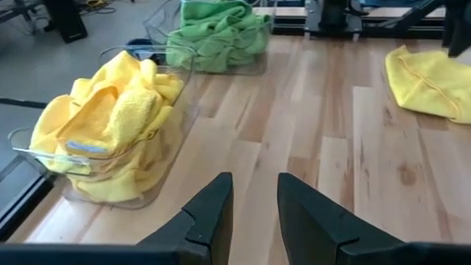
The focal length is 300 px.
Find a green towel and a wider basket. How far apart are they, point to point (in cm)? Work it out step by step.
Green towel: pixel (224, 31), depth ≈ 55.8 cm
Wider basket: pixel (230, 52), depth ≈ 58.8 cm
Gap in the image plane ≈ 3.4 cm
Depth gap = 58.8 − 55.8 = 3.0 cm
Distance = √(gap in the image plane² + depth gap²) = √(3.4² + 3.0²) = 4.5 cm
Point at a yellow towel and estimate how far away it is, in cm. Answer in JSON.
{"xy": [442, 88], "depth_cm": 46.3}
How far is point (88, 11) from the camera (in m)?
3.922
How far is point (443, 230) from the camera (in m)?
0.319
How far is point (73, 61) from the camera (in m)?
2.817
